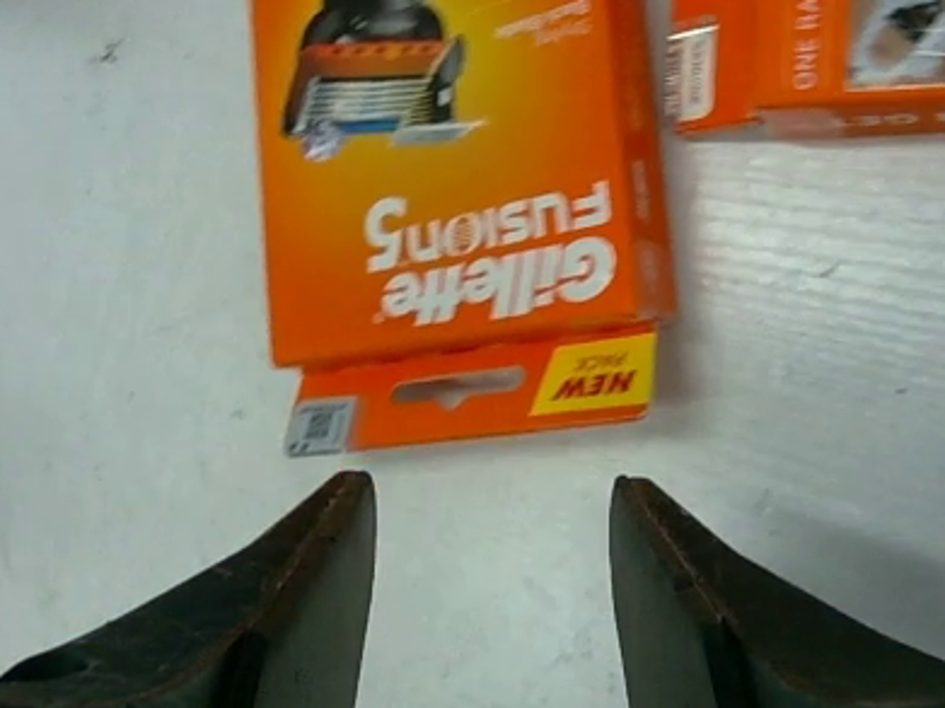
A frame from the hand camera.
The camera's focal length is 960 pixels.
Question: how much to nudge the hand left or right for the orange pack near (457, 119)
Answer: 5 millimetres to the left

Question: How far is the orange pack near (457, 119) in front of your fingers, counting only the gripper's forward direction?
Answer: 102 millimetres

